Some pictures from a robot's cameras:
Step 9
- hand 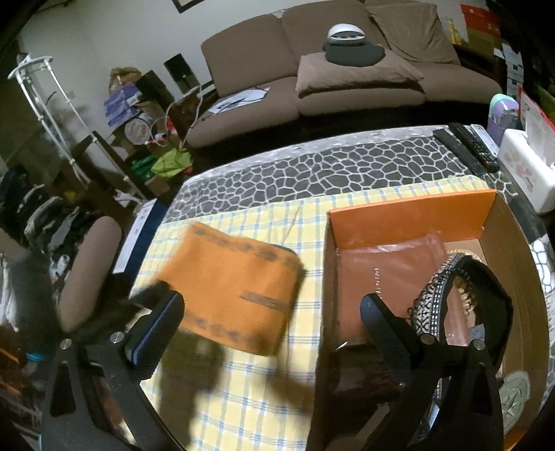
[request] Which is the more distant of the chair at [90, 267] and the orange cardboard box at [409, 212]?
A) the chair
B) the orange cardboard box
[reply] A
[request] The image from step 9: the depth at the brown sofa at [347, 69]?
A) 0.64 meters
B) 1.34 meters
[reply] A
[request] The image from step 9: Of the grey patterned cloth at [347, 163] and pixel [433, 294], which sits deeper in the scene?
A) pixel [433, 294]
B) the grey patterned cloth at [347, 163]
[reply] B
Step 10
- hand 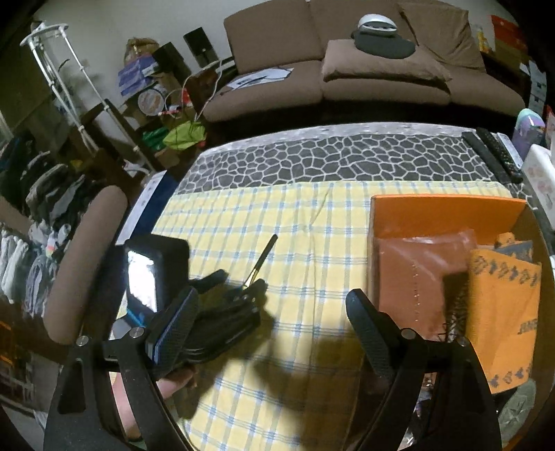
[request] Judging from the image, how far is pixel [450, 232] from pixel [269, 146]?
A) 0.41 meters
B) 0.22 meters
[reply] A
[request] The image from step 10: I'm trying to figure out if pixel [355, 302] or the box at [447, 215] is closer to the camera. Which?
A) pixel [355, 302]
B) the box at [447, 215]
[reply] A
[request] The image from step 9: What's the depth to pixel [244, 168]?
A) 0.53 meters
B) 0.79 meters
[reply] A
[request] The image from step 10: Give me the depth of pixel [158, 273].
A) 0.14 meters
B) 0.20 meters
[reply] A
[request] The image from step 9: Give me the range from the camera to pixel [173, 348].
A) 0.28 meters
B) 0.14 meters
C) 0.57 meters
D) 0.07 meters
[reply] A
